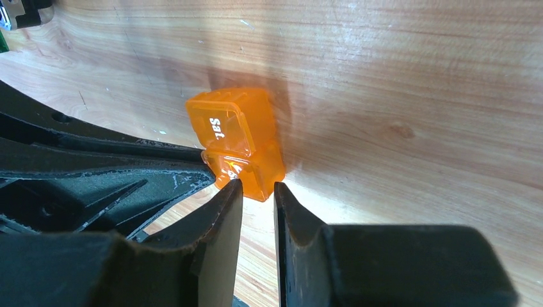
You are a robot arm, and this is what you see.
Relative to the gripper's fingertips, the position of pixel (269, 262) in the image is lower.
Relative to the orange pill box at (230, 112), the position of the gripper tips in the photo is lower.
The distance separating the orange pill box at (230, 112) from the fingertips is 1.8 inches.
